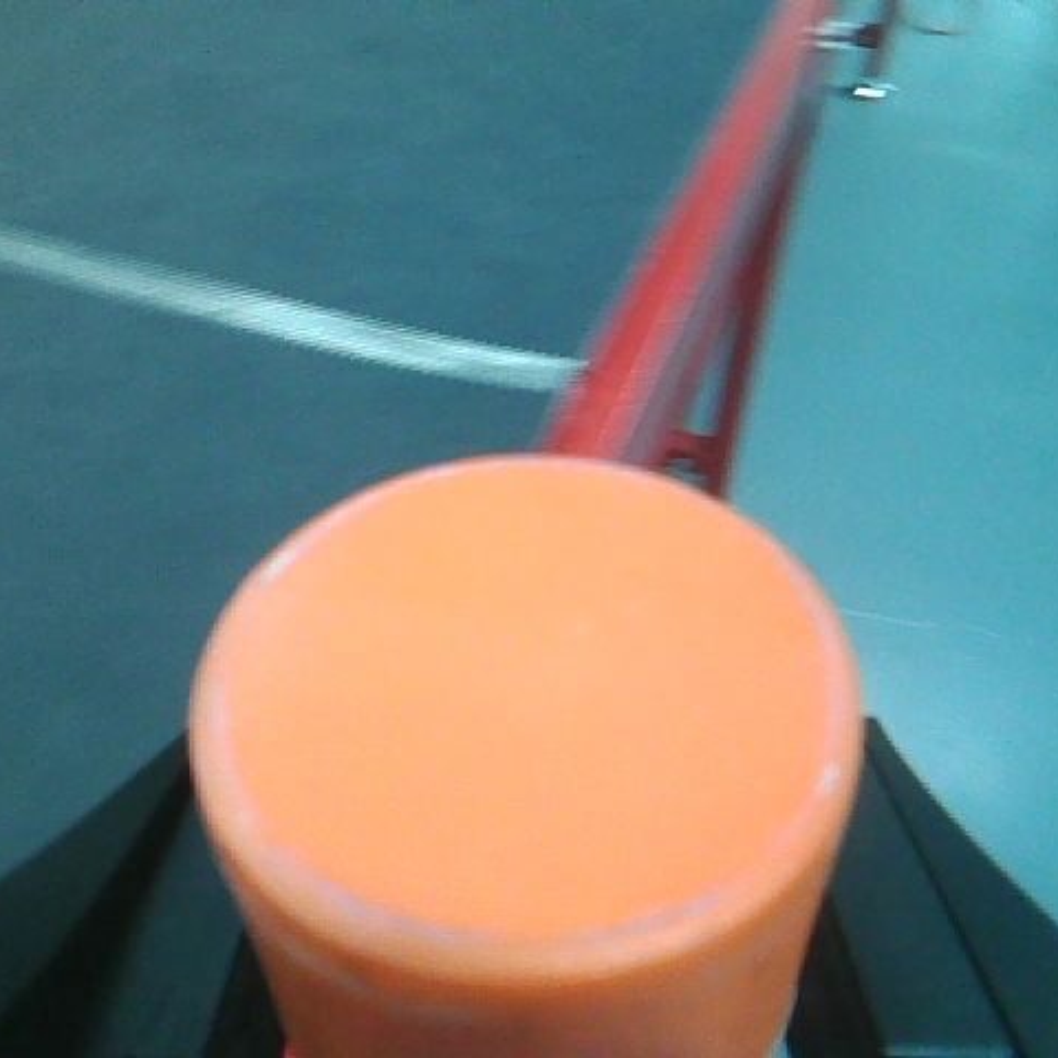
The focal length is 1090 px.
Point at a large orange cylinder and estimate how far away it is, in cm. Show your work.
Pixel: (525, 706)
Endpoints: (190, 756), (860, 756)
Size in pixels = 860 - 190 = 670 px
Actual size ≈ 4.8 cm
Depth = focal length * actual size / size in pixels = 1090 * 4.8 / 670 = 7.8 cm
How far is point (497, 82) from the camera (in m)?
0.716
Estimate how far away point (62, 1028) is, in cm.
7.6
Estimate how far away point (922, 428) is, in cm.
161.6
